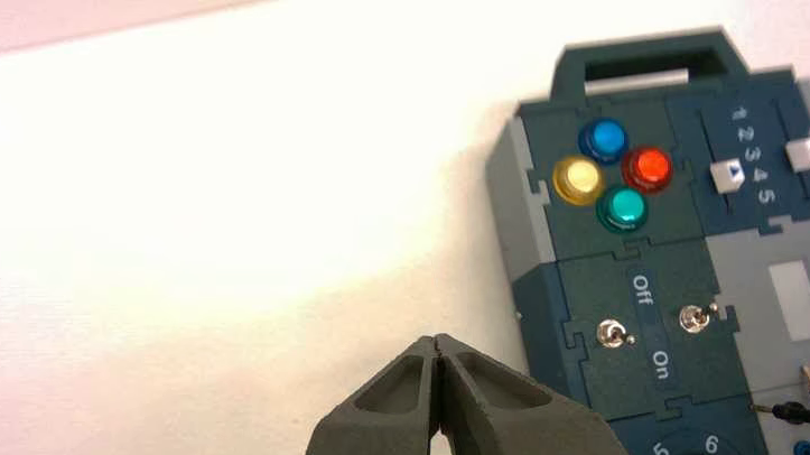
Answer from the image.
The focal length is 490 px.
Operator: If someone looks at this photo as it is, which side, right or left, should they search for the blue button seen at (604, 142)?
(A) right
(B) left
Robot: (A) right
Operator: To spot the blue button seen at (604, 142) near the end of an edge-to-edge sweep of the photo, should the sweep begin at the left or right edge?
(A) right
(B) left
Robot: (B) left
